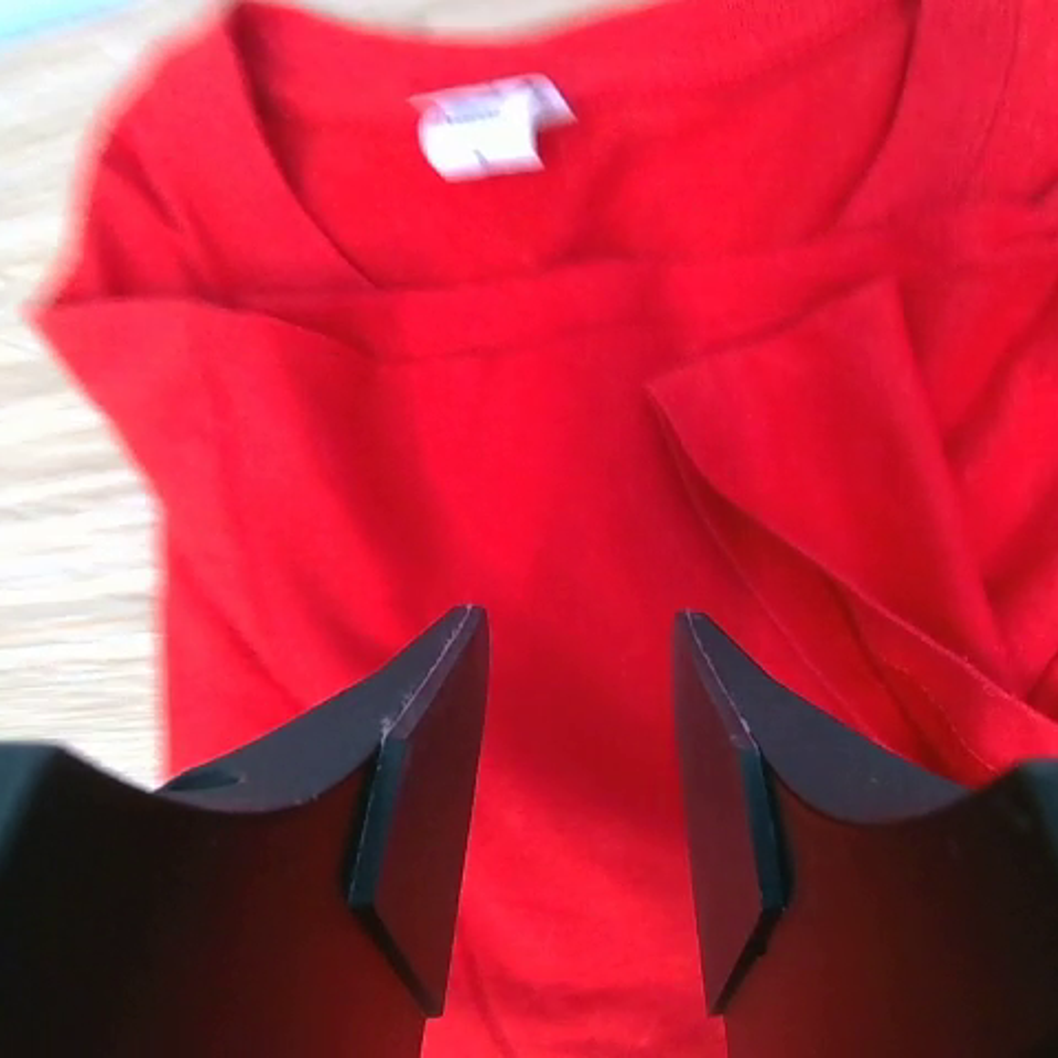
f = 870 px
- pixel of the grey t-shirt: no grey t-shirt in this image
